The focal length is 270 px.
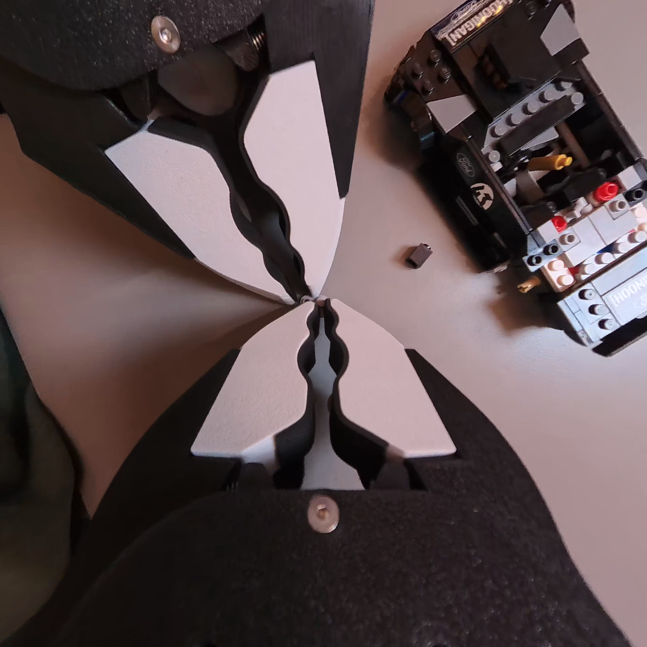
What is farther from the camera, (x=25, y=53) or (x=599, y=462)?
(x=599, y=462)

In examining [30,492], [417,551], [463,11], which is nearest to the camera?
[417,551]

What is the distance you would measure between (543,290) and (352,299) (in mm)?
95

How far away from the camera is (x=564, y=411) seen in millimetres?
149

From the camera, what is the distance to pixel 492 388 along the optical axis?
0.15 m

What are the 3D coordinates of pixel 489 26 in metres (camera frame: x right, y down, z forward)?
(0.068, -0.122, 0.111)

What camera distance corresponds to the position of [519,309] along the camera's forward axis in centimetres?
14.7

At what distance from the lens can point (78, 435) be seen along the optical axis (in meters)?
0.17

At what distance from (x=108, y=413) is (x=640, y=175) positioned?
292mm

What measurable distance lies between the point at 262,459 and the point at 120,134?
0.10m

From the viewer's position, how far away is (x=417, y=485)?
5.9 centimetres

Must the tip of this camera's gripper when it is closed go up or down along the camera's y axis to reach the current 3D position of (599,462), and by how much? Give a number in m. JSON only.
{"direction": "down", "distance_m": 0.085}

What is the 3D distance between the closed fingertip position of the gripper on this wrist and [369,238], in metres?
0.05

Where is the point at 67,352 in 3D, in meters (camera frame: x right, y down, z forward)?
(-0.153, 0.018, 0.162)

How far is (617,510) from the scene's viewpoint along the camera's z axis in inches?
5.95

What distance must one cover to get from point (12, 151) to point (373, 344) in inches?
9.07

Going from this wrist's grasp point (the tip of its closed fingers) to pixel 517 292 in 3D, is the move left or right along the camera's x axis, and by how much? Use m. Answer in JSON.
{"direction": "right", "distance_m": 0.105}

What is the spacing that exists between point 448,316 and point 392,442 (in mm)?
104

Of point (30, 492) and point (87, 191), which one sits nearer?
point (87, 191)

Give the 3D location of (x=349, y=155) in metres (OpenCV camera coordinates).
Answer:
(0.009, -0.057, 0.092)

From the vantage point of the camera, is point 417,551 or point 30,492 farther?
point 30,492

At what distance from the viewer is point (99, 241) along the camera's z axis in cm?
15.7

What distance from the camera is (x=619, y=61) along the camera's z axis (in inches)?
5.35

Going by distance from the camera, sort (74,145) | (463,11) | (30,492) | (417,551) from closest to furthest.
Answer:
(417,551), (74,145), (463,11), (30,492)

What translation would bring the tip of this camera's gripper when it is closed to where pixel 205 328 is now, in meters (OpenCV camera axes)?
(-0.068, 0.011, 0.013)

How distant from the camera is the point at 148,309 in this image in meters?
0.16

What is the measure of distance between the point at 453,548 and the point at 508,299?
13.8cm
